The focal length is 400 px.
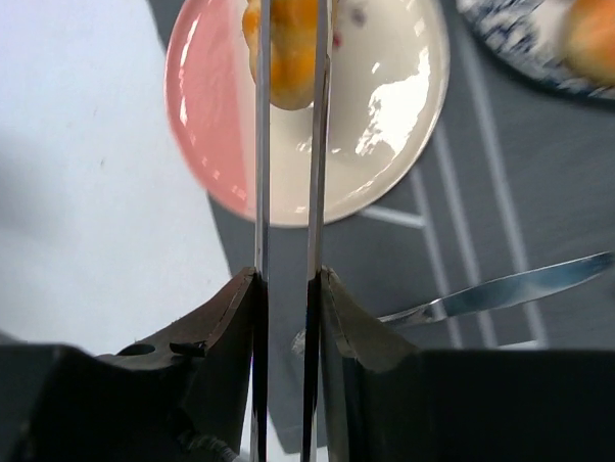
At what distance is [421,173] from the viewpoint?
279mm

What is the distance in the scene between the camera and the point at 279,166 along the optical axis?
303 millimetres

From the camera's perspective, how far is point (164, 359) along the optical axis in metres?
0.065

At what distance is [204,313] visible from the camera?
98 mm

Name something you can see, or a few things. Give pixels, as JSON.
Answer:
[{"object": "bread", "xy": [287, 79]}]

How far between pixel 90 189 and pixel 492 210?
1.106ft

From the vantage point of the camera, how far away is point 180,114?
31.8cm

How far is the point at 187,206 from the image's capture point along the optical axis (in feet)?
1.102

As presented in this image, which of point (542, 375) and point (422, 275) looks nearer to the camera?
point (542, 375)

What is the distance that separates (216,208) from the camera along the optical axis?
32.6 centimetres

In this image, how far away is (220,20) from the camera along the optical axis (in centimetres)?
30.2

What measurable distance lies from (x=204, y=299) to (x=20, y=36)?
29.9cm

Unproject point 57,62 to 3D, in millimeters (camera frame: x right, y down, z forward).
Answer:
(-226, -152, 357)

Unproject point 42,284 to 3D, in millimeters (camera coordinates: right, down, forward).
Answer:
(-263, 53, 391)

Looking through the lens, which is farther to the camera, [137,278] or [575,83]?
[137,278]

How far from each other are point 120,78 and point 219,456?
0.345 m

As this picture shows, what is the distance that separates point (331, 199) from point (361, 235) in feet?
0.112

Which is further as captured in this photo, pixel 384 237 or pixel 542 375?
pixel 384 237
